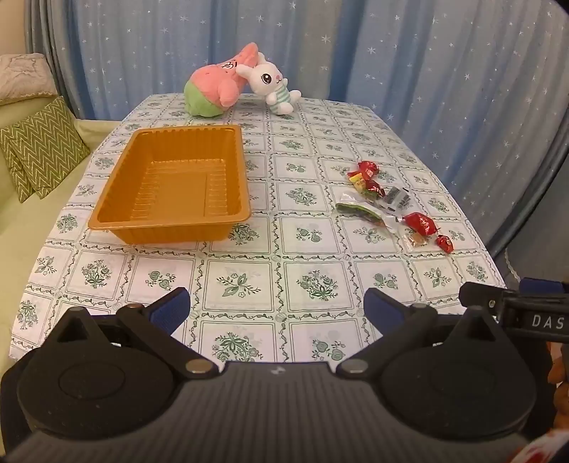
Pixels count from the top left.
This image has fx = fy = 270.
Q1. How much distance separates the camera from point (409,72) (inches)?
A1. 31.6

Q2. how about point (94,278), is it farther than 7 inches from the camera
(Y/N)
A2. Y

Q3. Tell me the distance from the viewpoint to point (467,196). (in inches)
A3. 44.0

